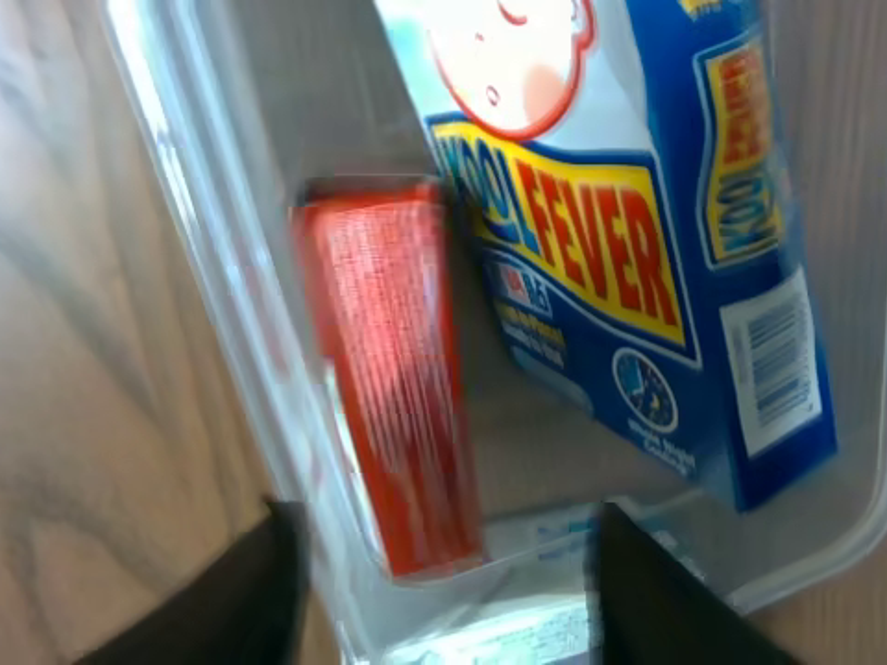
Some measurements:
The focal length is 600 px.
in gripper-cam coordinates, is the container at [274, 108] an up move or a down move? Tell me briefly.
Up.
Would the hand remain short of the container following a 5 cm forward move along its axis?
Yes.
